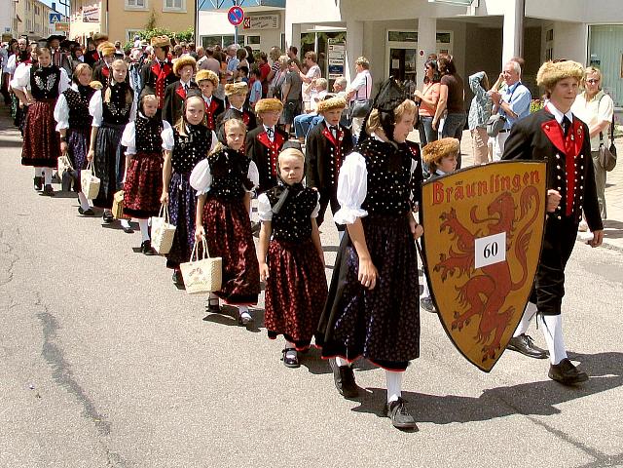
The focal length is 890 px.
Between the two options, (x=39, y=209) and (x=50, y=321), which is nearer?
(x=50, y=321)

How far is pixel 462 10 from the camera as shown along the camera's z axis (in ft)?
72.4

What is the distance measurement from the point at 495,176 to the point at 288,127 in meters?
14.2

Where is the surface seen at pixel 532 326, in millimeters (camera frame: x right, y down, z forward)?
(1741, 723, 7008)

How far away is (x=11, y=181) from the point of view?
44.9ft

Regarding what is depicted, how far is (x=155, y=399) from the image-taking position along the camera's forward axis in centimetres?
525

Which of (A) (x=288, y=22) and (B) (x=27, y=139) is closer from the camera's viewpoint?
(B) (x=27, y=139)

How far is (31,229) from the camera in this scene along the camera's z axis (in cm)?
1017

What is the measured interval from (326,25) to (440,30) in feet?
13.3

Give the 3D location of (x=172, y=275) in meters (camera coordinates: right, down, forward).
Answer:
(-1.28, 0.38, 8.26)

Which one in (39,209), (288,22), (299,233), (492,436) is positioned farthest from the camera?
(288,22)

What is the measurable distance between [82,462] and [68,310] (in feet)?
9.25

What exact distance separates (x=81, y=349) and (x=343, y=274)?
2.14 meters

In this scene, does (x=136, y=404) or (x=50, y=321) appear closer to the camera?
(x=136, y=404)

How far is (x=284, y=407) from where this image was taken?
516 centimetres

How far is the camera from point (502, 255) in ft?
17.0

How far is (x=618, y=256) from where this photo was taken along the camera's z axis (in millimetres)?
9617

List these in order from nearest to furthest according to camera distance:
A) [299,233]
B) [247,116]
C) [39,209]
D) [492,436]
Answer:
[492,436], [299,233], [247,116], [39,209]

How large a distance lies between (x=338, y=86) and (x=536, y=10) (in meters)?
8.19

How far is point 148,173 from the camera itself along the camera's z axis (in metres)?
9.09

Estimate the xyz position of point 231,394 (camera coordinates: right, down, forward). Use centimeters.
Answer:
(-48, 96, 535)

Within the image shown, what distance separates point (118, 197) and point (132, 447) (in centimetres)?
510

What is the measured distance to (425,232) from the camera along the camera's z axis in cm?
479
